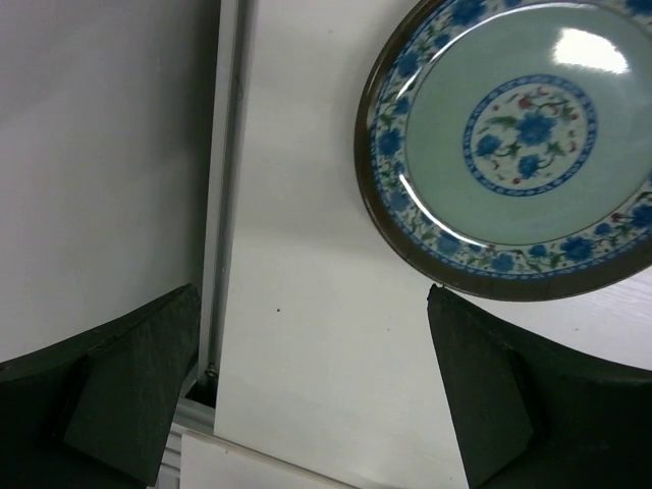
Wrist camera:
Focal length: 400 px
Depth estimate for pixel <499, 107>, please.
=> 0.174 m
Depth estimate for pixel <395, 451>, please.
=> 0.309 m
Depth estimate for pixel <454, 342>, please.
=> 0.117 m
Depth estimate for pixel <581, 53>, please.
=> 0.158 m
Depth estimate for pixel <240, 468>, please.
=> 0.358 m
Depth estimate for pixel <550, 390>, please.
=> 0.067 m
